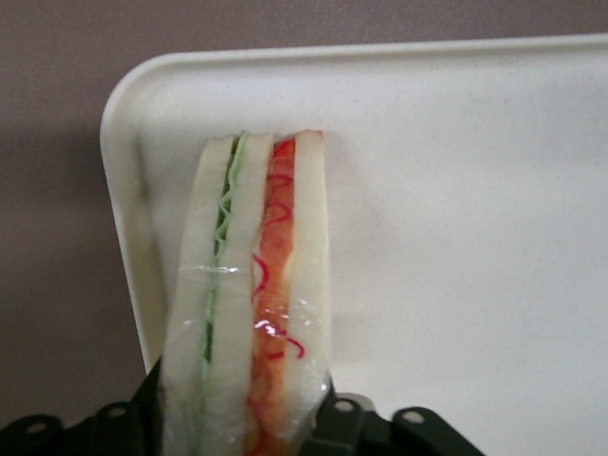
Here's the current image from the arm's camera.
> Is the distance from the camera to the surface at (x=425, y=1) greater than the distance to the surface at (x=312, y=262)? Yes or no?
yes
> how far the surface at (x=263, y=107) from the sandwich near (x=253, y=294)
8 centimetres
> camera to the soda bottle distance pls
not in frame
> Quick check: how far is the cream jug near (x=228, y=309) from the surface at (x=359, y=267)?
no cream jug visible
